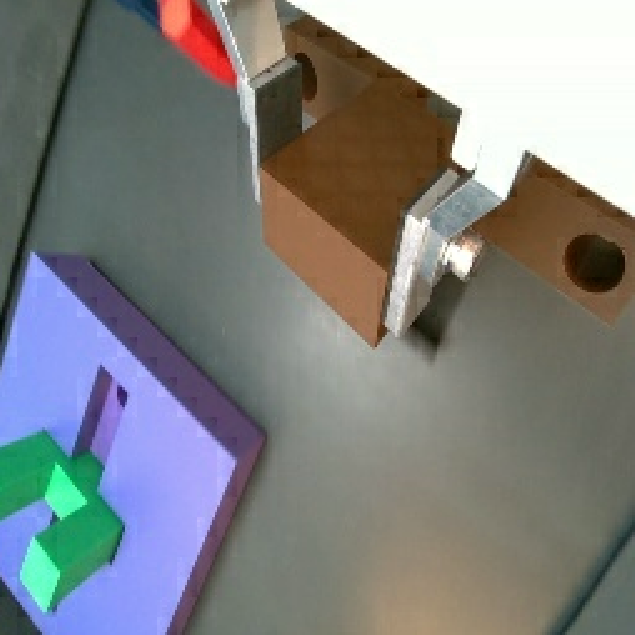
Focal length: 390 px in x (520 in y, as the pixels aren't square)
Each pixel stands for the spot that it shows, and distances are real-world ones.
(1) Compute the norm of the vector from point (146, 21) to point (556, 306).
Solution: My estimate is 15.0 inches.
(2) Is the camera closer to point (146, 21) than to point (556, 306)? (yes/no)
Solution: No.
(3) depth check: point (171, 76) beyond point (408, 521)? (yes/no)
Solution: Yes.
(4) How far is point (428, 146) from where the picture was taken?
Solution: Its depth is about 6.7 inches.
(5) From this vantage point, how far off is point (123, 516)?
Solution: It's roughly 12.4 inches from the lens.
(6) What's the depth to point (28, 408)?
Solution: I'd say 13.5 inches.
